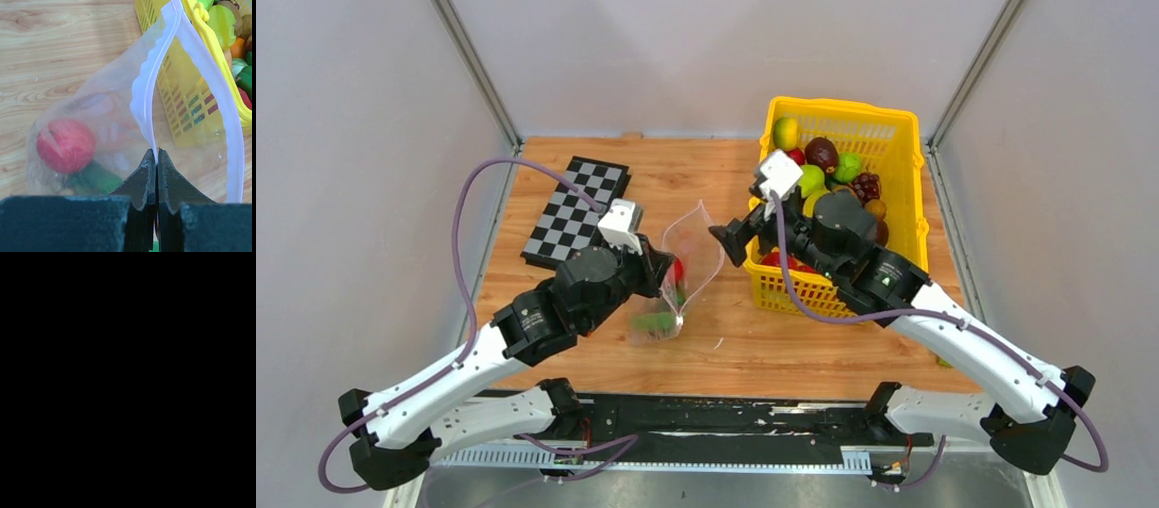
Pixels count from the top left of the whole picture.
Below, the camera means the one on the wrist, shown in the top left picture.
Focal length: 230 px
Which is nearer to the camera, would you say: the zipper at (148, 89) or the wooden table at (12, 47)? The zipper
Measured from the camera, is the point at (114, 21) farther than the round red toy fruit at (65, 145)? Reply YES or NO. YES
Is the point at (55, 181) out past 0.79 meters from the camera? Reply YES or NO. NO
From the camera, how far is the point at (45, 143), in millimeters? Roughly 326 millimeters
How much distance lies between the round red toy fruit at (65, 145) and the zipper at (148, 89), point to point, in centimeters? Roughly 21.9 centimeters
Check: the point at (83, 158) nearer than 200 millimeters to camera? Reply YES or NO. NO
